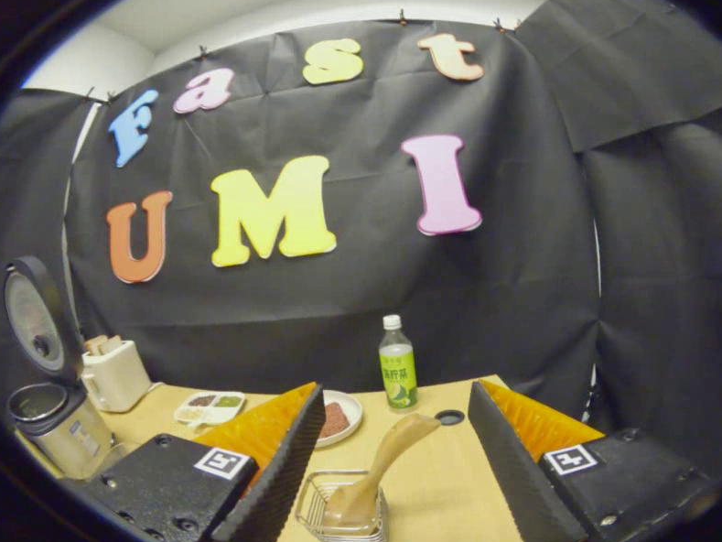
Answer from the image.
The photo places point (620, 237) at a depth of 55 cm.
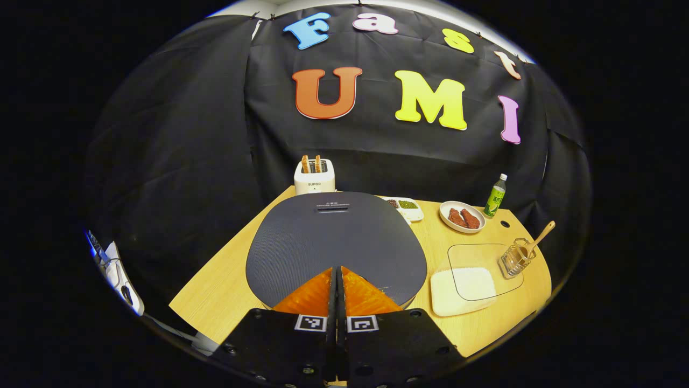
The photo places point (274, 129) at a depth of 68 cm.
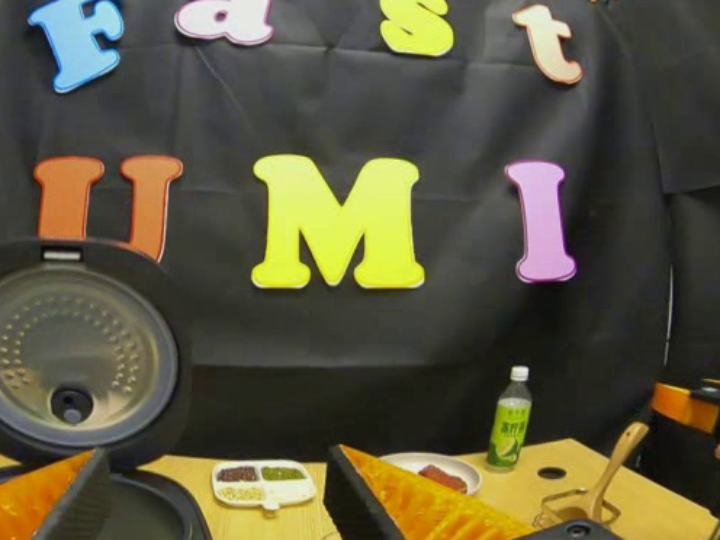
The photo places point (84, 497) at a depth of 10 cm.
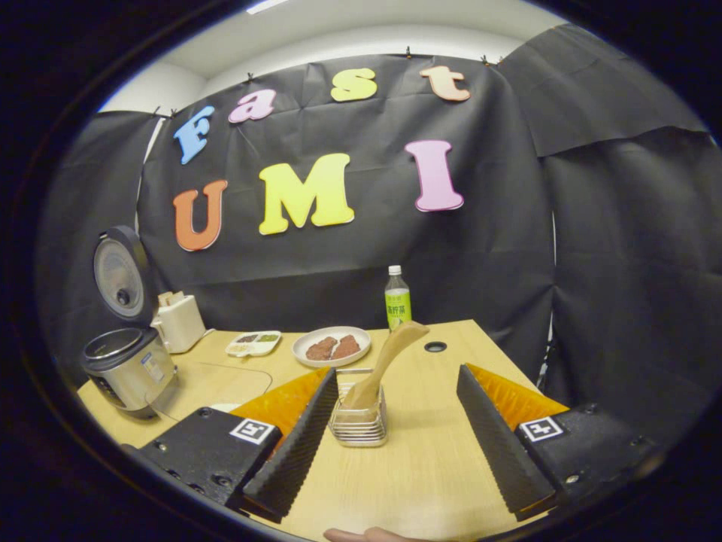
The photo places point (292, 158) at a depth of 81 cm.
